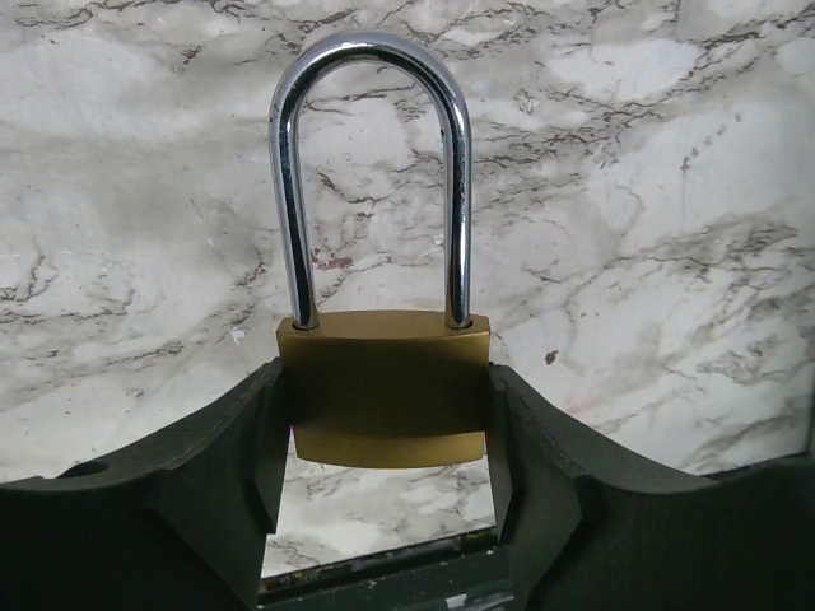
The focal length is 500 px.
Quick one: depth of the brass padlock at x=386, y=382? 134 mm.
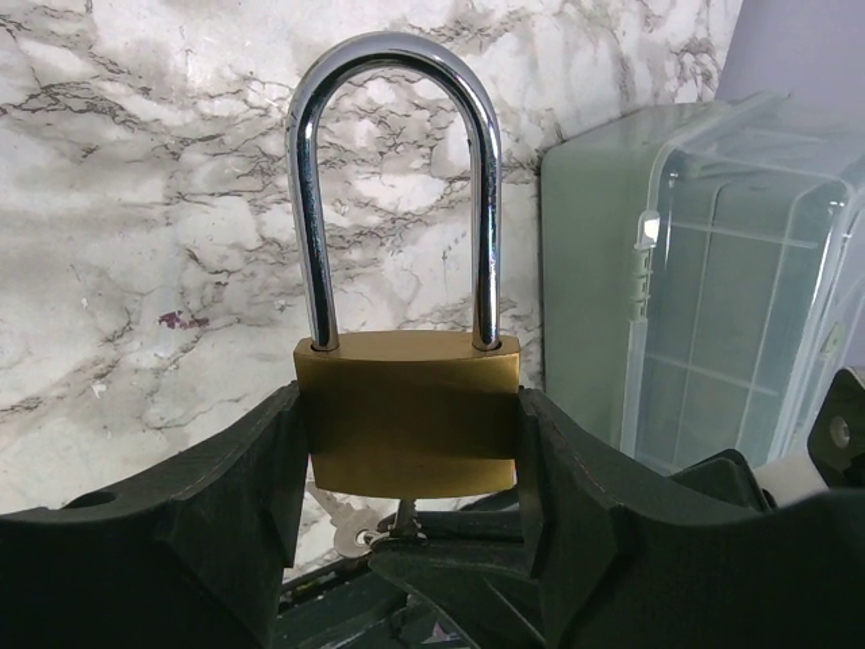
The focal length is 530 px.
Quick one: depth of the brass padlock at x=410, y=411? 137 mm.
